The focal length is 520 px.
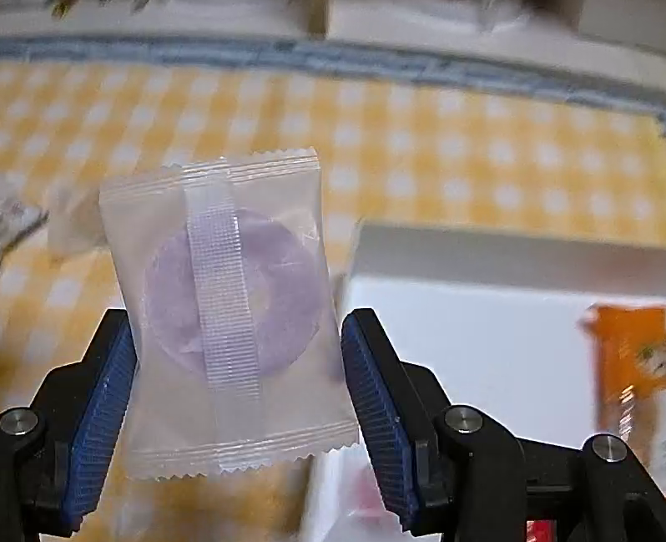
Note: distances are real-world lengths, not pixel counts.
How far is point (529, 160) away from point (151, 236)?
1.054 ft

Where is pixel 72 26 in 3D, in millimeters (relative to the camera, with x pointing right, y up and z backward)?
(-264, 249, -438)

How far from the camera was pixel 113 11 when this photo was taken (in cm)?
45.6

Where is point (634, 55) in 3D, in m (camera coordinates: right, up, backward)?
(0.350, 0.216, -0.470)

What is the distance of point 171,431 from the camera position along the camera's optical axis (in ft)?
0.36

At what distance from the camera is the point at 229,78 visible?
38.3 cm

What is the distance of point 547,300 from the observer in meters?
0.30

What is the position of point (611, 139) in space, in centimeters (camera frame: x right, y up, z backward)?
(23.1, 9.4, -36.8)

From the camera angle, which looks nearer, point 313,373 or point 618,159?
point 313,373

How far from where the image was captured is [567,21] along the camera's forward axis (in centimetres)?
48.8

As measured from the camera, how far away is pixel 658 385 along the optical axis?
248 mm

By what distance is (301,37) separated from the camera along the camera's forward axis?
426 mm

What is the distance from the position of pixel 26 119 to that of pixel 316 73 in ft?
0.79

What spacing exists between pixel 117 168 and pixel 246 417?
278 millimetres

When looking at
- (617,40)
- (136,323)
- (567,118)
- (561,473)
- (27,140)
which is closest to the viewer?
(561,473)

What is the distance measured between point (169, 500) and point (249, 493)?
3.9 cm

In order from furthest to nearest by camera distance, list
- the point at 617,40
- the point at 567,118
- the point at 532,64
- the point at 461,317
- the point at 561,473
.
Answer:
the point at 617,40 → the point at 532,64 → the point at 567,118 → the point at 461,317 → the point at 561,473

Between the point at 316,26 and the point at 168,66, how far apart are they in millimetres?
137

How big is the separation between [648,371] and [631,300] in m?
0.07

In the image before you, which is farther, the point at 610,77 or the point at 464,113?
the point at 610,77

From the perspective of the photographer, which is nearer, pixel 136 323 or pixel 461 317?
pixel 136 323

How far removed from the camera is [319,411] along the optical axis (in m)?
0.11

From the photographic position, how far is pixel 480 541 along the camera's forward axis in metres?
0.06
